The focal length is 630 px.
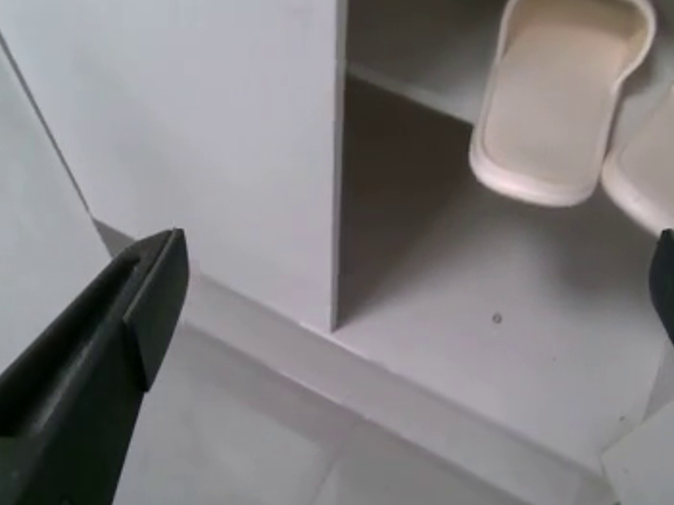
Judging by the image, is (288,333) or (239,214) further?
(288,333)

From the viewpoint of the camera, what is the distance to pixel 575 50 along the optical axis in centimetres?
41.5

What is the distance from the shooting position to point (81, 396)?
8.5 centimetres

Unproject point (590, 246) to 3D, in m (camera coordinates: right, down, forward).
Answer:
(0.253, -0.006, 0.606)

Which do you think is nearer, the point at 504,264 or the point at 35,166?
the point at 504,264

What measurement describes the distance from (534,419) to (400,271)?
0.185m

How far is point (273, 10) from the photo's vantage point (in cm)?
33.1

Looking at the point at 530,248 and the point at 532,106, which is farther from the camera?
the point at 530,248

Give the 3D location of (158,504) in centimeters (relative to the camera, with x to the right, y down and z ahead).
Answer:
(-18.4, 26.1, 65.1)

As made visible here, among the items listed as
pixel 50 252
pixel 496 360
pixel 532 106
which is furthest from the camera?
pixel 50 252

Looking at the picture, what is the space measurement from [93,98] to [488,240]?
0.373m

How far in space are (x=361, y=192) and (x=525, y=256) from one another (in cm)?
17.9

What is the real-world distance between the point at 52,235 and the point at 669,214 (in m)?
0.716

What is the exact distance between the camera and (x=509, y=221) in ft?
2.060

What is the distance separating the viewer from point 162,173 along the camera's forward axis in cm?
51.0

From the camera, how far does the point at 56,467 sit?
3.09 inches

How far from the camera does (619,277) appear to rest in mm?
587

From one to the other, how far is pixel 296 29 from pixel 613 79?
216 millimetres

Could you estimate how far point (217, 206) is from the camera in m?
0.502

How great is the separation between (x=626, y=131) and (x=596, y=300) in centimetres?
23.7

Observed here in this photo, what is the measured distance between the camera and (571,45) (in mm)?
416

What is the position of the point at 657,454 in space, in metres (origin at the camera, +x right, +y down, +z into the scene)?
(0.224, 0.141, 0.415)

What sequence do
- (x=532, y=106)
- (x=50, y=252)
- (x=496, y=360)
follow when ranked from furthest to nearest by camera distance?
(x=50, y=252), (x=496, y=360), (x=532, y=106)
